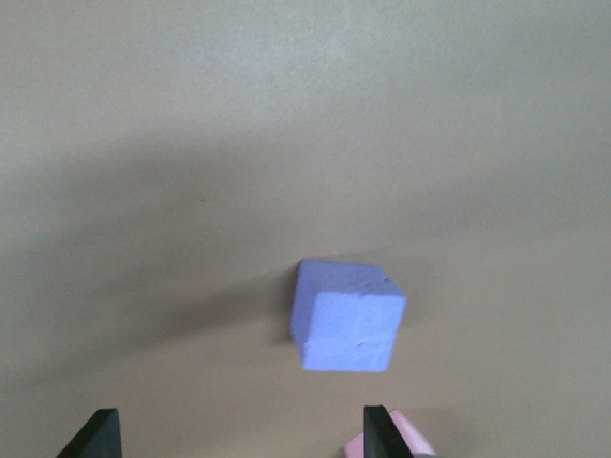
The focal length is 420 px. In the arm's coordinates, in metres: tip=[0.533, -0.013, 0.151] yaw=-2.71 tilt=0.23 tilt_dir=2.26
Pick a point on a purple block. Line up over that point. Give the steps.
Purple block: at (345, 315)
Where the gripper would land: (240, 269)
Gap right in the picture ≈ 0.067 m
Gap up in the picture ≈ -0.014 m
Picture right, in the arm's axes = (cos(yaw), sin(yaw)) = (cos(-2.71), sin(-2.71)) = (-0.908, -0.418)
Picture up, in the arm's axes = (-sin(yaw), cos(yaw)) = (0.418, -0.908)
Move = gap right * picture right + gap up * picture up = 0.067 * (-0.908, -0.418) + (-0.014) * (0.418, -0.908) = (-0.067, -0.015) m
New position = tip + move = (0.533, -0.013) + (-0.067, -0.015) = (0.466, -0.028) m
Distance to move = sqrt((-0.067)^2 + (-0.015)^2) = 0.069 m
Lined up to begin with (within 0.02 m)? 0.069 >= 0.02, so no
